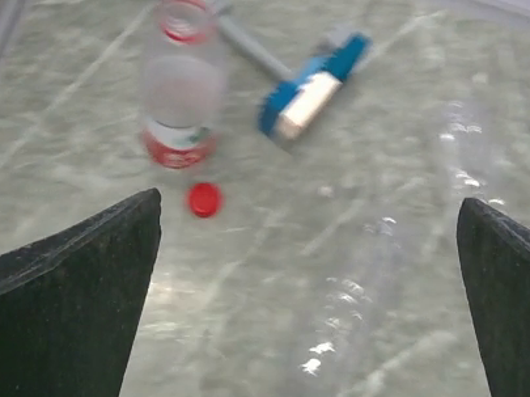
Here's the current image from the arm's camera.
If the gripper needs to reach the red cap at [204, 194], does it go left or right from the camera's viewpoint?
Answer:
Left
In a coordinate system for this image where y increases upward, would the red cap at [204, 194] get a higher y value than the bottle at [183, 59]?
Answer:
No
If this were one lens of a stereo pair, which would show the smaller disparity between left and right images: the bottle at [183, 59] or the red cap at [204, 194]?
Answer:
The red cap
Would pushing the bottle at [183, 59] toward the gripper mean moving it leftward in the camera's view?
Answer:
No
Would it be a mistake to say the bottle at [183, 59] is farther from the camera than the red cap at [204, 194]?
Answer:
Yes
If the photo is rotated 90 degrees clockwise, which ends up farther right: the bottle at [183, 59] or the red cap at [204, 194]?
Answer:
The bottle
